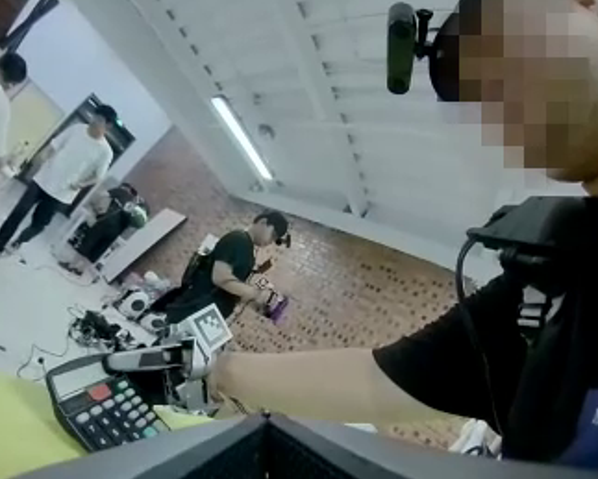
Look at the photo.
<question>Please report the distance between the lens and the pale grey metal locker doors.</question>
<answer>not found</answer>
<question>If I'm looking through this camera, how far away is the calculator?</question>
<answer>0.25m</answer>
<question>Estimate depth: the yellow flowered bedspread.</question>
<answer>yellow flowered bedspread not visible</answer>
